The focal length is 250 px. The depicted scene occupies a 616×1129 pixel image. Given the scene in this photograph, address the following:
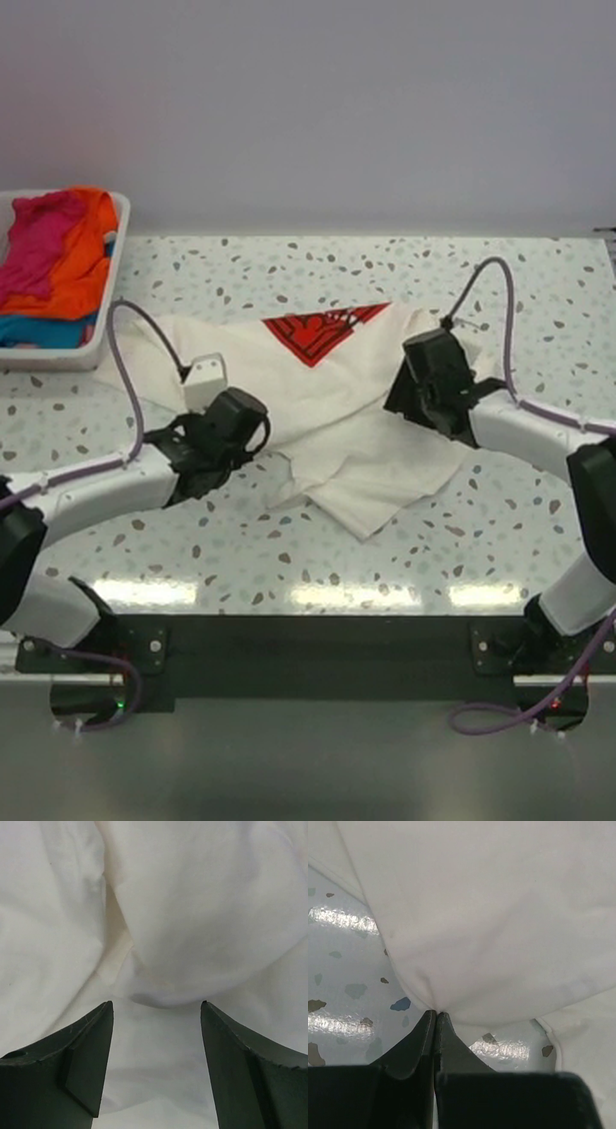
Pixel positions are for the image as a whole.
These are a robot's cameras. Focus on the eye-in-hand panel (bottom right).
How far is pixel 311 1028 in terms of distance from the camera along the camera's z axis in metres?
0.172

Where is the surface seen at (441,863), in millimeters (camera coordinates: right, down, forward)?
(-15, -82, 183)

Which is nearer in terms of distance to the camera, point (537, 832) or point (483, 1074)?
point (483, 1074)

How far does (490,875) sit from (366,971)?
116 mm

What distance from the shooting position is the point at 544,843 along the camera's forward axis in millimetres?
194

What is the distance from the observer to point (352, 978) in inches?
6.93

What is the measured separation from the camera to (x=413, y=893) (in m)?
0.182

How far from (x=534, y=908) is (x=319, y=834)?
0.539ft

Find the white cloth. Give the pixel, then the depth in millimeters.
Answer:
[498,917], 189 millimeters

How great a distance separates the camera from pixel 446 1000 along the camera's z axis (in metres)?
0.186

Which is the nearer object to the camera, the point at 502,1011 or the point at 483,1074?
the point at 483,1074

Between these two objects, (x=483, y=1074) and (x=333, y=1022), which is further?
(x=333, y=1022)

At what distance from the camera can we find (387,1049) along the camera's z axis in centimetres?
18.2

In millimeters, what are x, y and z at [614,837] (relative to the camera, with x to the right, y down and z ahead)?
(121, -110, 204)

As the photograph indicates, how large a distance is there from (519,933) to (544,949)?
0.024 meters

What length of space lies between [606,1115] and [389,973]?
0.702ft

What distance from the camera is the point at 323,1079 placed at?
0.103ft

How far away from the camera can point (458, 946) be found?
0.609 ft
